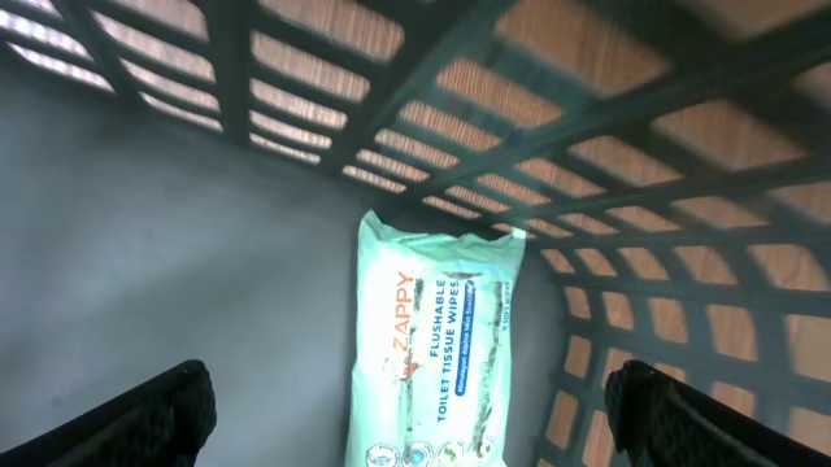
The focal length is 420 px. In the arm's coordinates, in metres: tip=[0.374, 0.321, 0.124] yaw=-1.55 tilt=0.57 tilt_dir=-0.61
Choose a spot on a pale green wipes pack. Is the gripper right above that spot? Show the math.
Pale green wipes pack: at (431, 371)
Spot straight below the gripper: (335, 306)
Offset right in the picture ≈ 0.036 m
Offset up in the picture ≈ -0.023 m
Picture right, in the arm's axes = (cos(yaw), sin(yaw)) = (cos(-1.55), sin(-1.55)) = (0.021, -1.000)
Picture up, in the arm's axes = (-sin(yaw), cos(yaw)) = (1.000, 0.021)
Move = offset right × picture right + offset up × picture up = 0.036 × (0.021, -1.000) + (-0.023) × (1.000, 0.021) = (-0.022, -0.036) m
Target = tip + move = (0.374, 0.321) + (-0.022, -0.036) = (0.352, 0.285) m
Distance to move = √((-0.022)² + (-0.036)²) = 0.042 m
Lined up (within 0.02 m)? 0.042 ≥ 0.02, so no
